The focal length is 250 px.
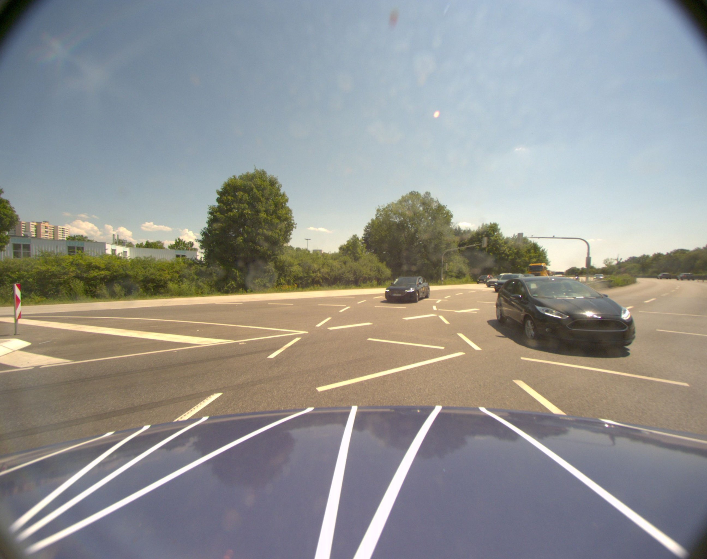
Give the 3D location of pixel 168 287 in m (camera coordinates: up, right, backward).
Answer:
(-0.42, -16.02, -21.36)

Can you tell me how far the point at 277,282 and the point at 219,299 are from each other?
8.71m

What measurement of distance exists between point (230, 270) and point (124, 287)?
802cm

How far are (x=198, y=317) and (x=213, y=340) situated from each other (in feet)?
14.9

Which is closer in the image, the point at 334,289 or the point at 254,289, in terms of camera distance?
the point at 254,289

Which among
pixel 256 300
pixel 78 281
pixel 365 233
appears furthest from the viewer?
pixel 365 233

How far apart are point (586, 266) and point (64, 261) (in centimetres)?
4799

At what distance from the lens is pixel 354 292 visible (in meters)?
23.4

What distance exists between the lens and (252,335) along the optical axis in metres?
7.44

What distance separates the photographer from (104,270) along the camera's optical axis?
20.4m

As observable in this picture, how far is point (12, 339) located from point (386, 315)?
38.3 feet

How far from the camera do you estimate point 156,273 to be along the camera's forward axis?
856 inches

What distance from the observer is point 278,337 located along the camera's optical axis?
7.05 meters

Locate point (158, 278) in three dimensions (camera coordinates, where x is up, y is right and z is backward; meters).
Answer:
(0.32, -16.87, -21.36)

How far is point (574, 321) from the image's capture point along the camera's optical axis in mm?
5509

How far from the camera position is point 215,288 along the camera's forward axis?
2382cm

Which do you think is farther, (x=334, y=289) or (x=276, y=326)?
(x=334, y=289)

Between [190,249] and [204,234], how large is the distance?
46.4m

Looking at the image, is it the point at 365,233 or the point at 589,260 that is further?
the point at 365,233

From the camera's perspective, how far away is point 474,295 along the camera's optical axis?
18.7 meters

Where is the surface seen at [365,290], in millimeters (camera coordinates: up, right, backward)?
(-871, 1063, -25739)

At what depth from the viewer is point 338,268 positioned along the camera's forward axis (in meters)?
31.2

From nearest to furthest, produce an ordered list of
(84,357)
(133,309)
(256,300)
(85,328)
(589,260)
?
1. (84,357)
2. (85,328)
3. (133,309)
4. (256,300)
5. (589,260)
